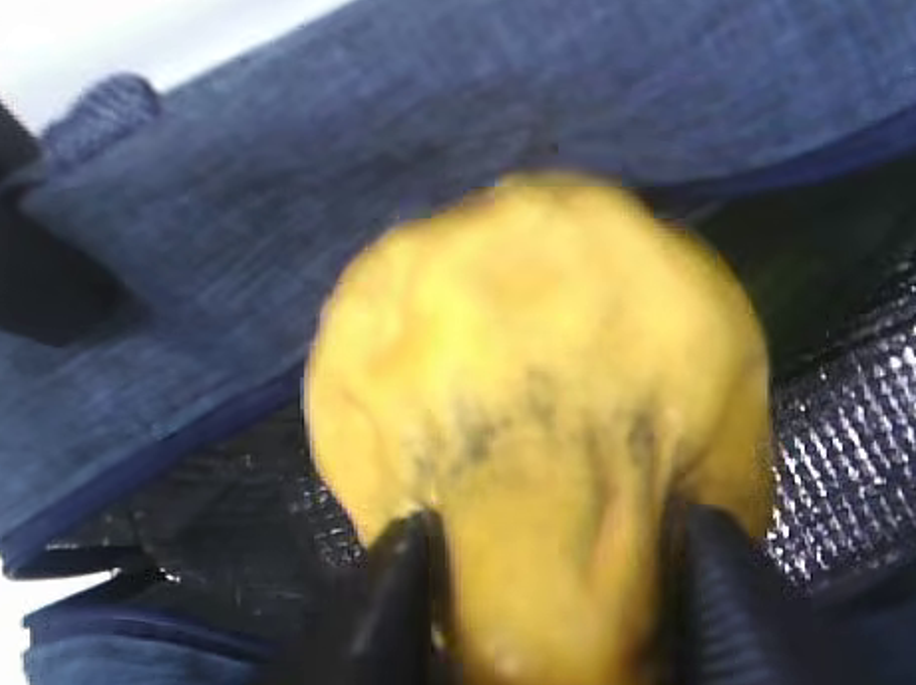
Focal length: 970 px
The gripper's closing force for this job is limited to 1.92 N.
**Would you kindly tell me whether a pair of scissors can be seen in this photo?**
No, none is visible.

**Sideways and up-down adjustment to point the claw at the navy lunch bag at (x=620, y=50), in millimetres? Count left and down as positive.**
[-9, -60]

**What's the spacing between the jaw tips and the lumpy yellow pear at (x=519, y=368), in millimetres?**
31

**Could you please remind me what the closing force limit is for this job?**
The closing force limit is 1.92 N.

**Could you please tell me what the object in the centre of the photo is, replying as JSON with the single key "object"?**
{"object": "lumpy yellow item with a rounded, pear-like shape and dark marks"}

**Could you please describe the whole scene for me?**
A lumpy yellow object with dark marks sits between two black gripper fingers near the bottom of the view. Behind it is blue fabric that looks like part of a bag, with dark material and a shiny mesh-like texture at the right. The picture is somewhat blurry, and bright white areas show at the left corners.

